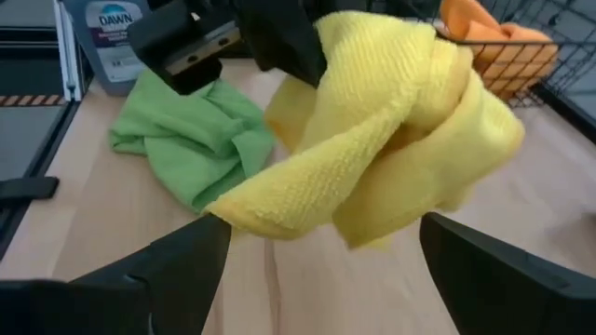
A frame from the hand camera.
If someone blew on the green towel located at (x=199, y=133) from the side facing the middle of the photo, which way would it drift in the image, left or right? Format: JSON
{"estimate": "left"}

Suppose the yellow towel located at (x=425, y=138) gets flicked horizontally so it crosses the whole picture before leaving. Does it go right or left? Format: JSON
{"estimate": "left"}

